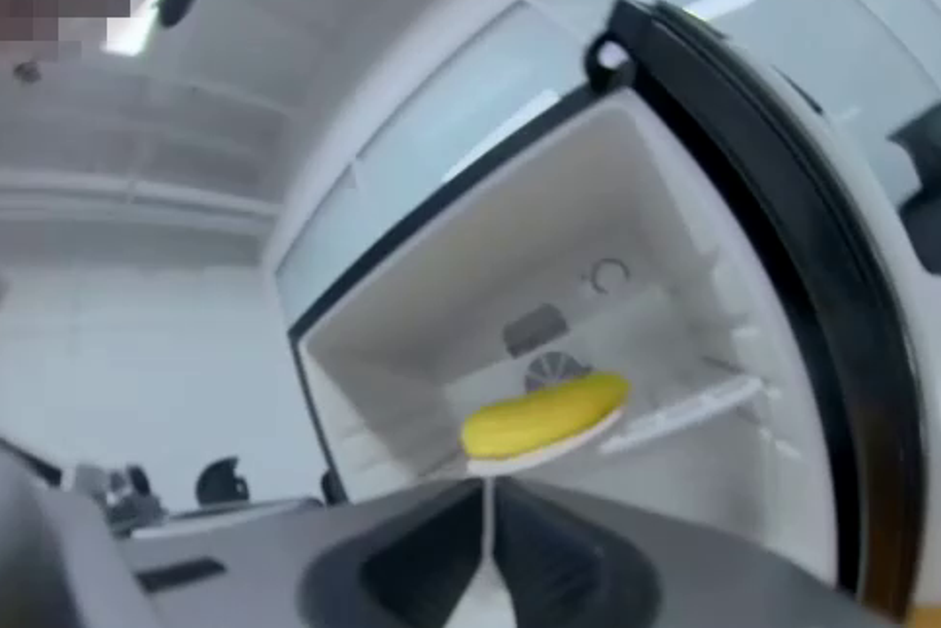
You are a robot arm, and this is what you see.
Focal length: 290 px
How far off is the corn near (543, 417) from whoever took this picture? Approximately 23 centimetres.
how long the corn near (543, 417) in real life I'd put the corn near (543, 417) at 15 centimetres.
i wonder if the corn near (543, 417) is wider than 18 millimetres yes
